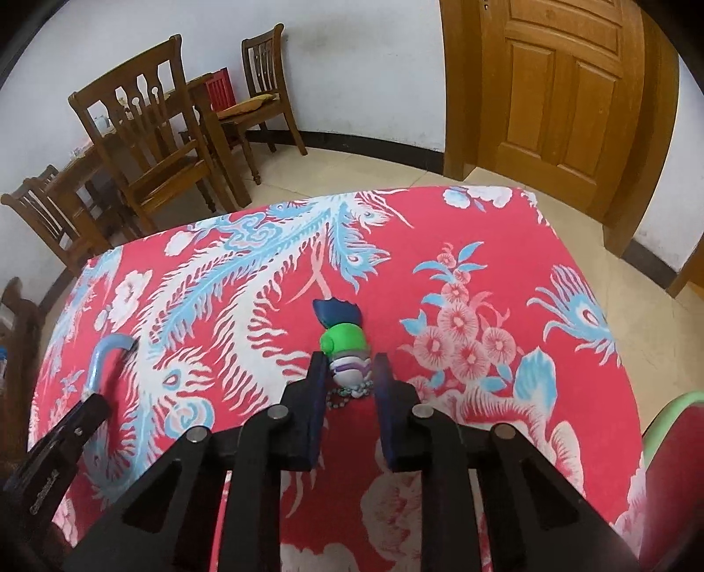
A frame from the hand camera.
**what is distance between the spot at (273, 162) and the spot at (317, 499)
[mm] Roughly is fine. Don't use digits.**
one thousand eight hundred seventy-one millimetres

**what is distance between the spot at (388, 201) and the spot at (424, 160)
[mm] Roughly is fine. Don't use digits.**
one thousand two hundred twenty-seven millimetres

**what is distance between the spot at (236, 119) and the spot at (260, 172)
[mm] Roughly is fine. Don't use digits.**
four hundred thirty-eight millimetres

**I need to know: is the spot at (317, 499) nearer the camera than the spot at (424, 160) is?**
yes

**What distance is the spot at (273, 162) from the camera at? [mm] Roughly is fine. Don't use digits.**
one thousand six hundred nineteen millimetres

**Camera distance of the spot at (236, 119)? [mm] Roughly is fine. Don't use digits.**
one thousand one hundred forty-one millimetres

**Please report the distance between the lens and the spot at (388, 201). [mm] Roughly is fine. Don't use digits.**
two hundred fifteen millimetres

